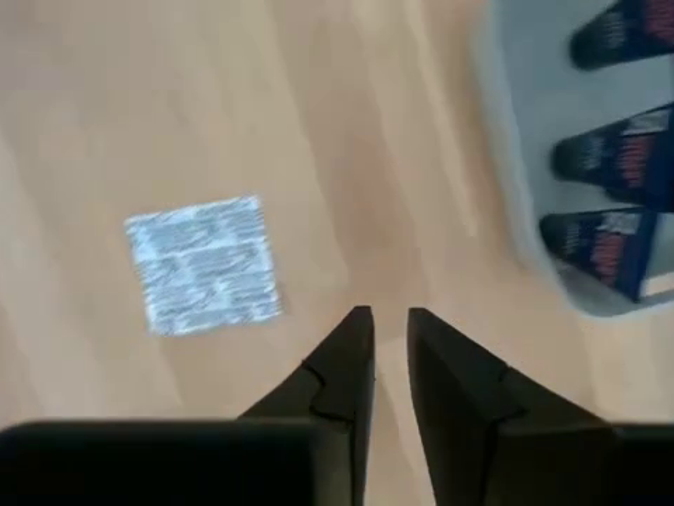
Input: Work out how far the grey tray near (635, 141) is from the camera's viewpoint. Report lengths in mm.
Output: 217 mm
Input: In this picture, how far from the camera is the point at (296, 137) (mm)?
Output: 298 mm
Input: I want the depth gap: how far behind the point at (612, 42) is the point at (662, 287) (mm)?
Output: 64 mm
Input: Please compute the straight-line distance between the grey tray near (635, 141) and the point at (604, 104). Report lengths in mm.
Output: 86 mm
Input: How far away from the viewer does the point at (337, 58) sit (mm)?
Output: 291 mm
